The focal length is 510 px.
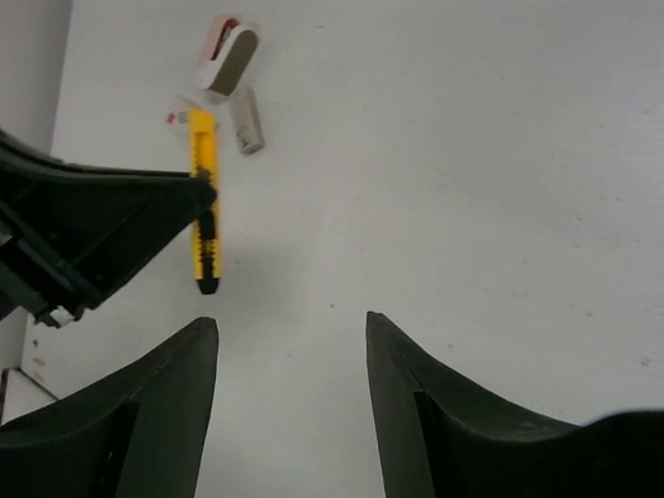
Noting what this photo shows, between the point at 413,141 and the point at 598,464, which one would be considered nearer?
the point at 598,464

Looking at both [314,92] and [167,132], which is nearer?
[314,92]

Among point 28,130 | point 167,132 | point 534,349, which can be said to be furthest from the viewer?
point 28,130

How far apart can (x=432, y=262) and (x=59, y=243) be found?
220 millimetres

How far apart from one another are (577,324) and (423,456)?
9.56 inches

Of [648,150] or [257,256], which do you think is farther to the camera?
[257,256]

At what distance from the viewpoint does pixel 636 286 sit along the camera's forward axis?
0.270 meters

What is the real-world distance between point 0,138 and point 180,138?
228 millimetres

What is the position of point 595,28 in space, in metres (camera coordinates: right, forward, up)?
(0.146, 0.287, 0.122)

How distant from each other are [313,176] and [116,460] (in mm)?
332

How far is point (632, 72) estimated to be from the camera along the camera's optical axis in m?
0.276

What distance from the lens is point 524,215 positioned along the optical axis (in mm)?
303

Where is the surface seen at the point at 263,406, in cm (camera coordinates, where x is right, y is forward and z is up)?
(-5.6, 40.7, -12.9)

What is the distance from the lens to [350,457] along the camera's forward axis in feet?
1.180

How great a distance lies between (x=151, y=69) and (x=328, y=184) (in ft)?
0.859

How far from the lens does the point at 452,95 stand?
1.086 ft

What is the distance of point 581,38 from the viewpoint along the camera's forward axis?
0.954ft

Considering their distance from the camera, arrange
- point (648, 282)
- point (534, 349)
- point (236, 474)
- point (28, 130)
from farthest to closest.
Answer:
point (28, 130) > point (236, 474) > point (534, 349) > point (648, 282)

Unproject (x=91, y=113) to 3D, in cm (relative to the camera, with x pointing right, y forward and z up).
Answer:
(-27.9, 57.2, 15.7)

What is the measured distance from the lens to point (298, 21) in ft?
1.333

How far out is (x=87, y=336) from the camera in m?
0.555

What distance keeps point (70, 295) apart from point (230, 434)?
0.237 m

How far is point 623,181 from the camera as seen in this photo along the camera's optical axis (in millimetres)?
275
